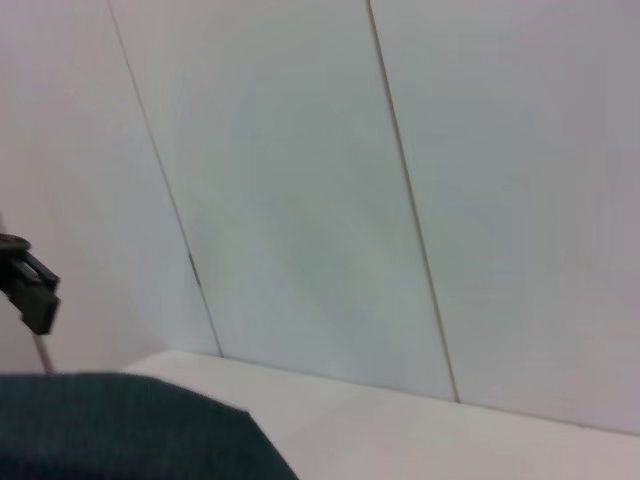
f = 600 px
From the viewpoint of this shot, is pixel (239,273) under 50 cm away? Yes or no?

no

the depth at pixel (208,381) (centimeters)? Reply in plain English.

Pixel (208,381) lies at roughly 74.7 cm from the camera.

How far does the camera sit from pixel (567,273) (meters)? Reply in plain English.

Measured from the camera, pixel (567,273) is 0.438 m away.

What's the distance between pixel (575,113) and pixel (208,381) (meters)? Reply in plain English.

The straight-line distance between pixel (575,113) and pixel (208,381) is 0.530 m.

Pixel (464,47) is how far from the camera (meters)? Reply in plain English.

The distance from the camera to pixel (464,47) is 0.435 m.

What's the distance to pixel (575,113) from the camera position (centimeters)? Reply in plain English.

From the viewpoint of this photo, pixel (575,113) is 39.8 cm away.

